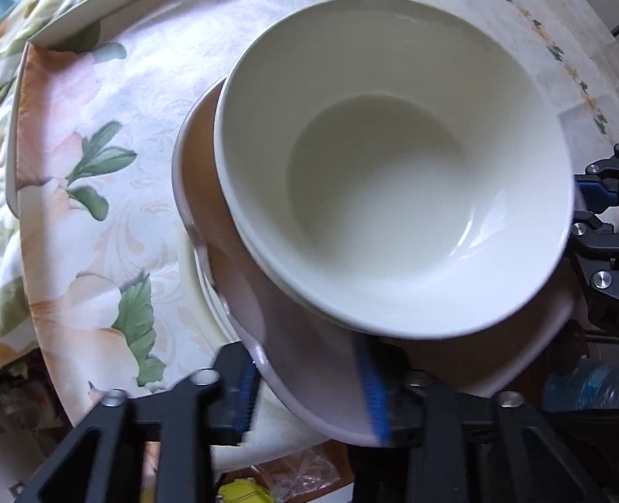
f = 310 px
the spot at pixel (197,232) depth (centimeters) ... 9
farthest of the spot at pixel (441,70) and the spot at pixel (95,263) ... spot at pixel (95,263)
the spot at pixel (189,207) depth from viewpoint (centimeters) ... 9
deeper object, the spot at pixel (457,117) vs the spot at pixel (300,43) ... spot at pixel (457,117)
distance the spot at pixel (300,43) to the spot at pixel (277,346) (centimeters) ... 10
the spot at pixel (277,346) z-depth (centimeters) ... 9
